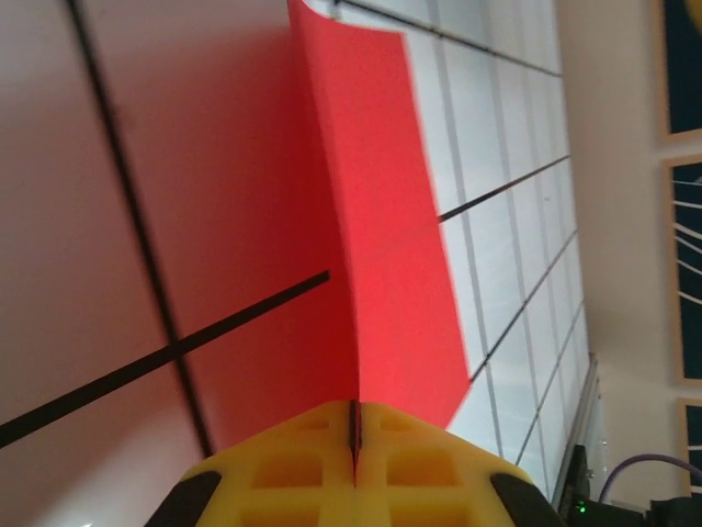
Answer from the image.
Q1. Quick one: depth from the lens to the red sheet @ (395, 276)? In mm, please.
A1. Approx. 194 mm

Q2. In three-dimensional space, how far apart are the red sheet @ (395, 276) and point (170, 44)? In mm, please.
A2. Approx. 123 mm

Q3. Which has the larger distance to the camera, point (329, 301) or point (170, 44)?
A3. Point (329, 301)

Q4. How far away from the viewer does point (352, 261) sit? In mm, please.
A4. Approx. 167 mm

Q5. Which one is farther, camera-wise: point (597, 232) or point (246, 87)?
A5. Point (597, 232)

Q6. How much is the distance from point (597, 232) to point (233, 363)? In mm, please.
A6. Approx. 651 mm

